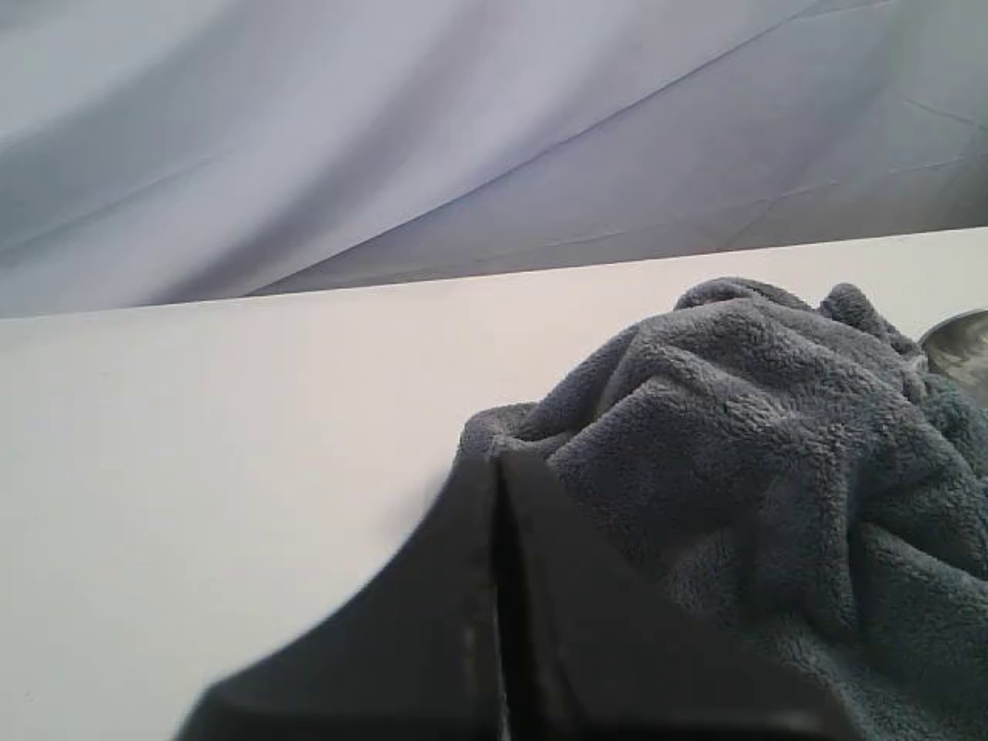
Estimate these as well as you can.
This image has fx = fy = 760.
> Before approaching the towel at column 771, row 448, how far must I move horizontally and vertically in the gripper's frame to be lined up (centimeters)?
Right: 11.2 cm, then down: 8.0 cm
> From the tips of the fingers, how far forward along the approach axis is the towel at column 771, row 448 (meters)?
0.174 m
